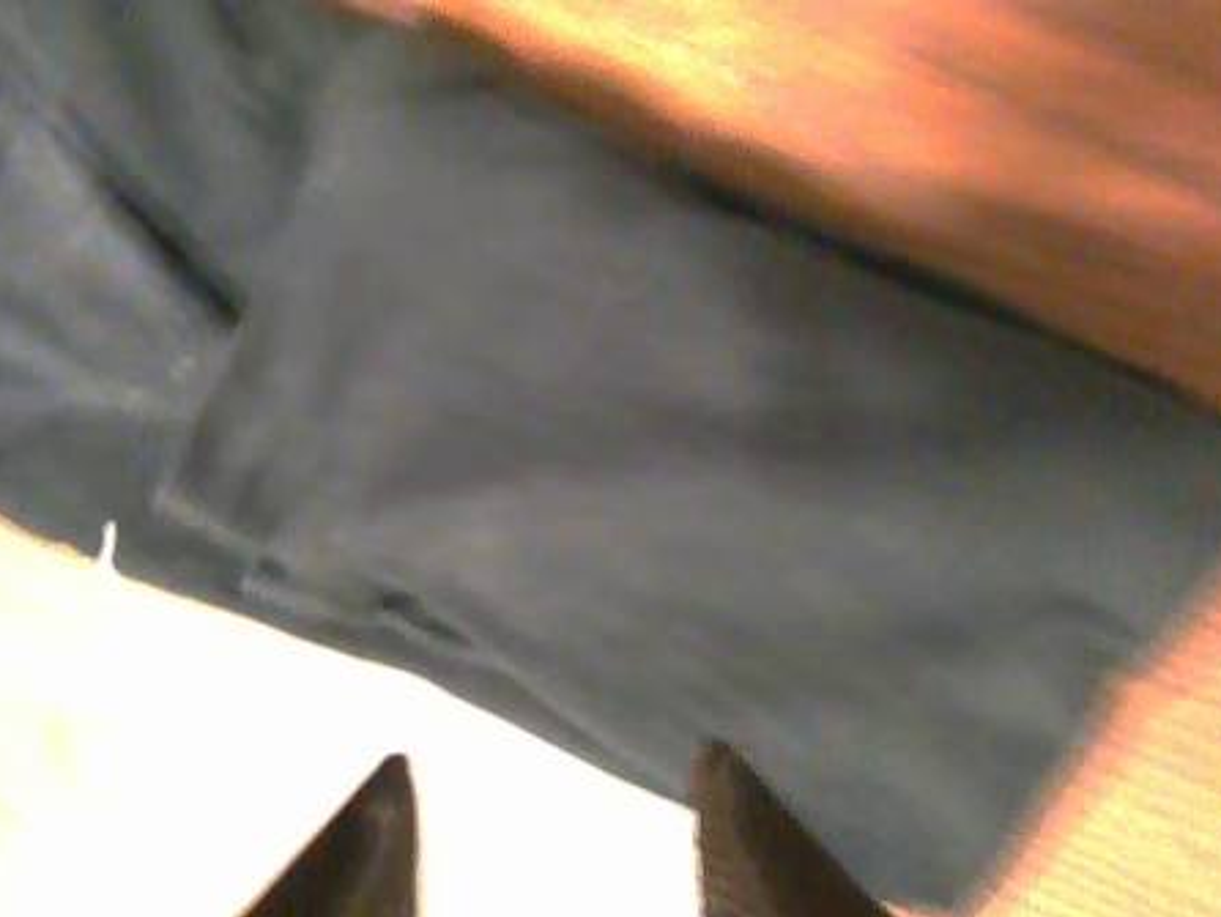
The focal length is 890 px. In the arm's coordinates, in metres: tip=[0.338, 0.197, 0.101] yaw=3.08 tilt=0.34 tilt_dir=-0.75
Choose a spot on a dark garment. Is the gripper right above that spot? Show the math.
Dark garment: at (245, 291)
Where the gripper would land: (686, 541)
Offset right in the picture ≈ -0.111 m
Offset up in the picture ≈ 0.055 m
Picture right, in the arm's axes = (cos(yaw), sin(yaw)) = (cos(3.08), sin(3.08)) = (-0.998, 0.062)
Picture up, in the arm's axes = (-sin(yaw), cos(yaw)) = (-0.062, -0.998)
Move = offset right × picture right + offset up × picture up = -0.111 × (-0.998, 0.062) + 0.055 × (-0.062, -0.998) = (0.107, -0.062) m
New position = tip + move = (0.338, 0.197) + (0.107, -0.062) = (0.445, 0.135) m
Distance to move = √(0.107² + (-0.062)²) = 0.124 m
Lined up (within 0.02 m)? 0.124 ≥ 0.02, so no
